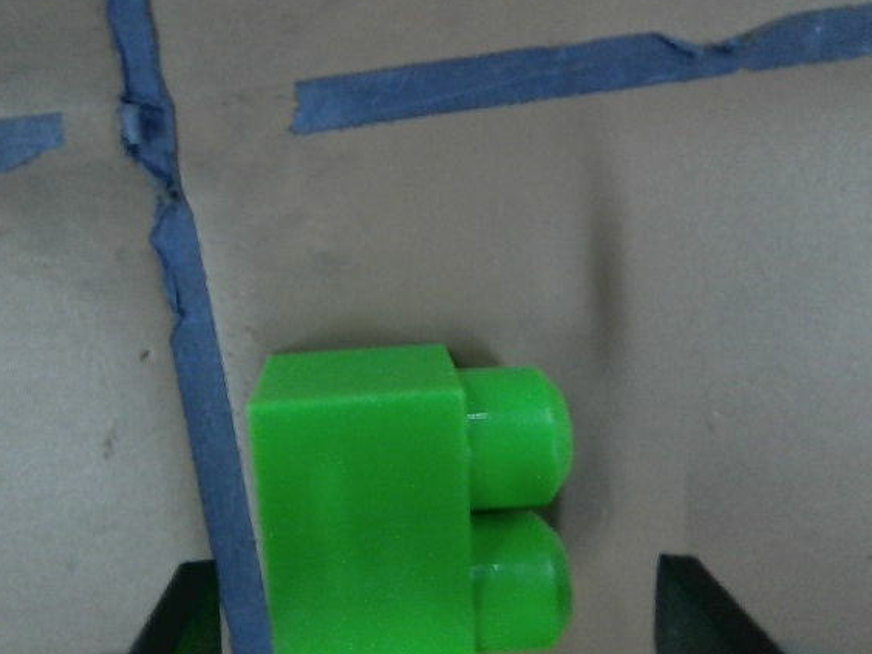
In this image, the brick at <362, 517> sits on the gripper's left.
